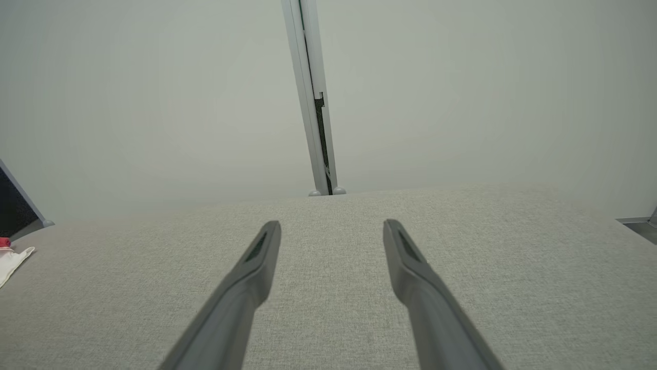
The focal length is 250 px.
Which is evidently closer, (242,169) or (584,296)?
(584,296)

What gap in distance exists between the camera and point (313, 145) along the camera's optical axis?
0.682 meters

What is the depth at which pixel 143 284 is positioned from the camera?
0.286m

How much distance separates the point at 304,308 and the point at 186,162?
2.138 feet

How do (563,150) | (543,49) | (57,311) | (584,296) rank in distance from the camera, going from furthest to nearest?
(563,150)
(543,49)
(57,311)
(584,296)

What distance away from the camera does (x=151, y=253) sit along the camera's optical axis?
340 mm

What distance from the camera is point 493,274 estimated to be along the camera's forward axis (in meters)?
0.246

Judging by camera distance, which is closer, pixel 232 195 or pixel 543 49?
pixel 543 49

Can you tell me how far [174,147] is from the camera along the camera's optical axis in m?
0.696

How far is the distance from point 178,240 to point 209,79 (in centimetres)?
44.1

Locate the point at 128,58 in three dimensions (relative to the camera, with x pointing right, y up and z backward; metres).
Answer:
(-0.488, 0.354, -0.594)

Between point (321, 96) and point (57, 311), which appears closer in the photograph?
point (57, 311)

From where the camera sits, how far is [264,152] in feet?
2.276

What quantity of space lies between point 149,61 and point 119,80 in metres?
0.101

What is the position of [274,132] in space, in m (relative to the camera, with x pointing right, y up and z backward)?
(-0.144, 0.189, -0.667)

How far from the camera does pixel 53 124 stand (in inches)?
26.58

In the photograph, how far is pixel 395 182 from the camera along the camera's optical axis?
28.12 inches

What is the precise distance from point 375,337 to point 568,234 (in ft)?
0.876

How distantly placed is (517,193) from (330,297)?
1.100 ft

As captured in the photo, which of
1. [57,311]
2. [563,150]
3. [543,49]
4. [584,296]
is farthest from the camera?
[563,150]

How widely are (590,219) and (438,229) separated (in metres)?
0.197

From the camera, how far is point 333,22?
0.545 metres

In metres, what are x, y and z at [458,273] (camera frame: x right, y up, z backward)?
(0.129, -0.069, -0.251)
